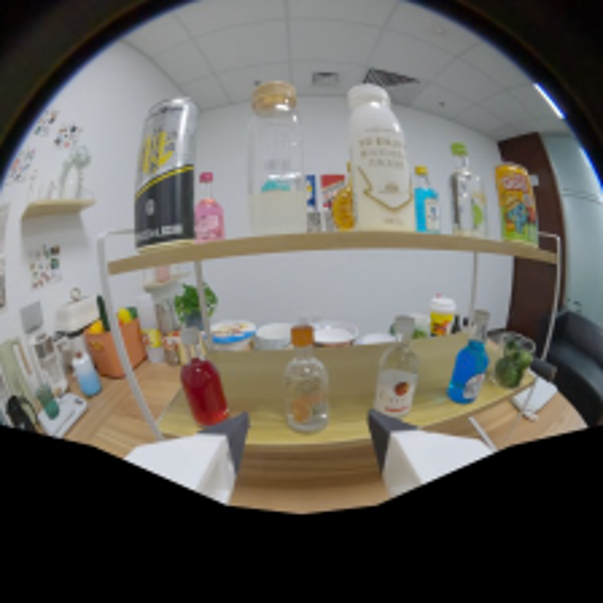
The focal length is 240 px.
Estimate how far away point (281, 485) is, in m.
0.266
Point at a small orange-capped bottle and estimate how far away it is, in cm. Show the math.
Pixel: (305, 380)
Edge pixels: (284, 378), (327, 378)
Apparent size = 327 - 284 = 43 px
Actual size: about 3.5 cm
Distance from the camera = focal length * actual size / apparent size = 240 * 3.5 / 43 = 19.5 cm
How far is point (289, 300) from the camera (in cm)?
206.5
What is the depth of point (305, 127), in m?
1.668
